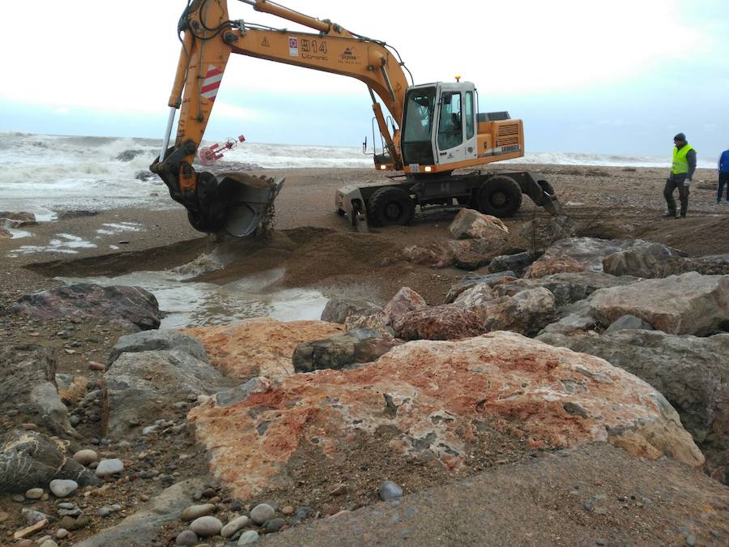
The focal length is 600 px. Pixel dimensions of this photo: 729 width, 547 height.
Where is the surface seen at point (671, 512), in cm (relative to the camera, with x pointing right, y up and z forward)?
(112, -87, 220)

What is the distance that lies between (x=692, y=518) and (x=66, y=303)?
568 centimetres

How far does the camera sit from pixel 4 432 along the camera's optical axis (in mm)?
2746

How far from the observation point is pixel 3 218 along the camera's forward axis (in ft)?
40.2

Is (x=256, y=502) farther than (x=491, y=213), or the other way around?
(x=491, y=213)

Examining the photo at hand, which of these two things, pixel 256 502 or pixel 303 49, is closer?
pixel 256 502

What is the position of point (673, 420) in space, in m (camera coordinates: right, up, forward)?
(1.49, -0.70, 2.90)

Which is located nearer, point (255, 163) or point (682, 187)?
point (682, 187)

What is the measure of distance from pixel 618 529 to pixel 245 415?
167 cm

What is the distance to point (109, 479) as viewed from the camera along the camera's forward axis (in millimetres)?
2553

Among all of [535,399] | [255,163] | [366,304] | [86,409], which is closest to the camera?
[535,399]

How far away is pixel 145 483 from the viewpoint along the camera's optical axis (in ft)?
8.32

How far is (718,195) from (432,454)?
13.1 m

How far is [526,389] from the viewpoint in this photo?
9.76 feet

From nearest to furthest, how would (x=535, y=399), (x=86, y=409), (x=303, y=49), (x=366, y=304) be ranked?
(x=535, y=399)
(x=86, y=409)
(x=366, y=304)
(x=303, y=49)

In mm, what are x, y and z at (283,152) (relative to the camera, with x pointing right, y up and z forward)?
(-6267, 9291, 46500)

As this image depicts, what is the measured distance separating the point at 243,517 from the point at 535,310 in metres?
3.61

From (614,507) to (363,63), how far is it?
10.1 m

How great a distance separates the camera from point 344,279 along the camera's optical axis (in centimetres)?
852

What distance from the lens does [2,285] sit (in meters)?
7.55

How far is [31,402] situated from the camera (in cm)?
295

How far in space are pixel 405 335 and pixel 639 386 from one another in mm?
2077

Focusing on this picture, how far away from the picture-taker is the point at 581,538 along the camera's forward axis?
6.72 feet
